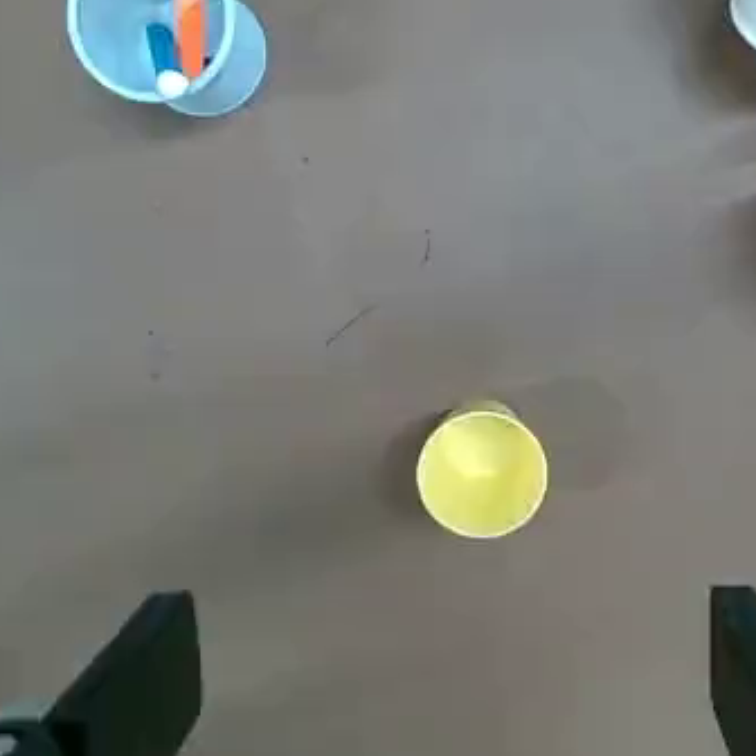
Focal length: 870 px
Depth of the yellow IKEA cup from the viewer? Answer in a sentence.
It's 58.5 centimetres away.
